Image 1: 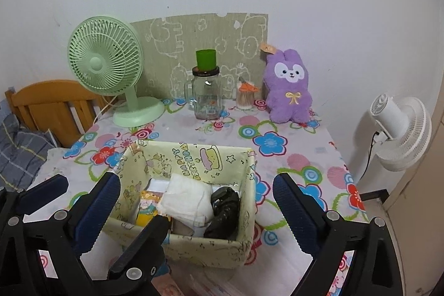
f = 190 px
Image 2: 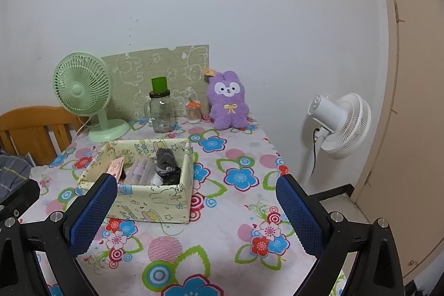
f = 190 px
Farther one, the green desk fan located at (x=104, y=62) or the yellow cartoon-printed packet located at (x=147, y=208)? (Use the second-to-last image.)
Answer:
the green desk fan
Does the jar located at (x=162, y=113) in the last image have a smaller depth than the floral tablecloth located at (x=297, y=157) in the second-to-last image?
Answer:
no
